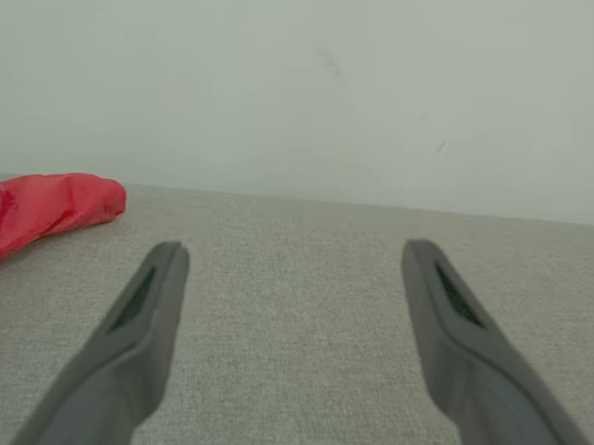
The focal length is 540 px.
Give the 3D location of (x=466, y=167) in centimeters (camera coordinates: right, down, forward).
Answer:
(20.2, -6.6, 65.2)

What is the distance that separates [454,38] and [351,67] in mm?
114

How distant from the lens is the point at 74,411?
0.067 metres

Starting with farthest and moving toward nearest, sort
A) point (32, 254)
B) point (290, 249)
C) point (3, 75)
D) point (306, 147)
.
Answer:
point (306, 147) → point (3, 75) → point (290, 249) → point (32, 254)

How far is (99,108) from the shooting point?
1.778 feet

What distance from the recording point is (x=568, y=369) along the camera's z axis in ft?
0.931

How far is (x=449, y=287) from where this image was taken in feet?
0.294

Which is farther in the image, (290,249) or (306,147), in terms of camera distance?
(306,147)

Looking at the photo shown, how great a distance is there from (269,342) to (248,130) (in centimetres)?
35.8

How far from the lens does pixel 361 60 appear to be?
563 mm

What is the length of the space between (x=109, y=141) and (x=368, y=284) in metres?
0.362

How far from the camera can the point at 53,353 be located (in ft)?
0.766

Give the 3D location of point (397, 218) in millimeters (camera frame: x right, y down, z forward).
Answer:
(76, -3, 414)

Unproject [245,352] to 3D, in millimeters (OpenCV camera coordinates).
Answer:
(-24, 60, 253)

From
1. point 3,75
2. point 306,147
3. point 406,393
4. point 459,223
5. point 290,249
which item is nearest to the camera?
point 406,393

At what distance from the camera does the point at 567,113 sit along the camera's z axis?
0.634m

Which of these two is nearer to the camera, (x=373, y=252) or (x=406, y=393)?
(x=406, y=393)

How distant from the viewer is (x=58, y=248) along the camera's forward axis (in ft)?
0.986

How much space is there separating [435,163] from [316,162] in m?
0.144

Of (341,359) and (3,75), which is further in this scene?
(3,75)

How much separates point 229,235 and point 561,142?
0.488 meters

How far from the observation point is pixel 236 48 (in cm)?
53.5

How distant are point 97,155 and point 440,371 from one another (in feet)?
1.793
